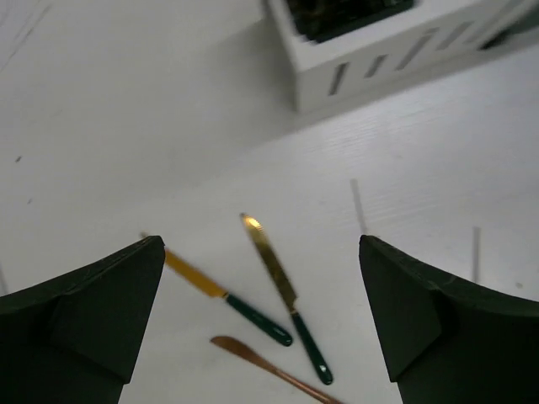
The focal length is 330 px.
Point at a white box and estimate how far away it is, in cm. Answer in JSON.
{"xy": [373, 55], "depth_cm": 22.4}
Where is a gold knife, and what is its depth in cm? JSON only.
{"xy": [255, 231], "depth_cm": 34.3}
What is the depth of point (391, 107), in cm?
32.5
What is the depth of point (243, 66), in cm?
33.7
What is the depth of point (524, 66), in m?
0.313
